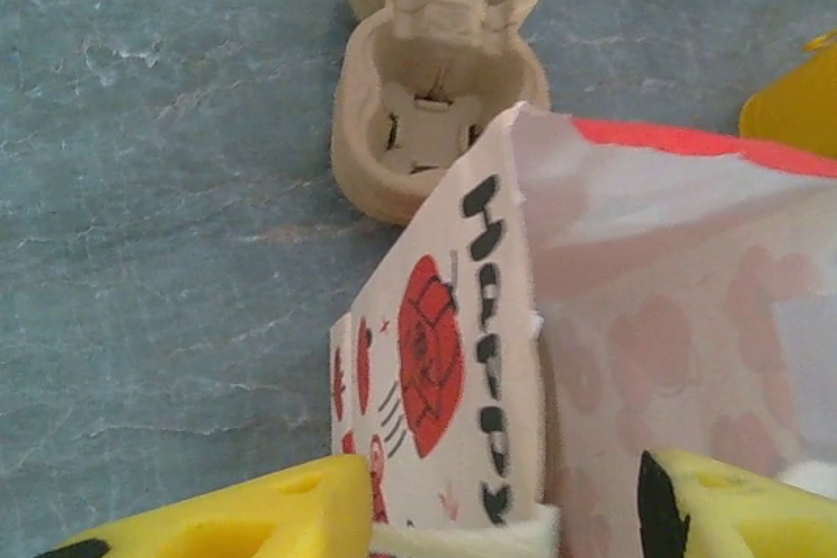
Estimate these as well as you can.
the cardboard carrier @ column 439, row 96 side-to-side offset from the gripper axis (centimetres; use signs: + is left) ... +4
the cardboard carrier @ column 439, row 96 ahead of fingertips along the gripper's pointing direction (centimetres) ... 29
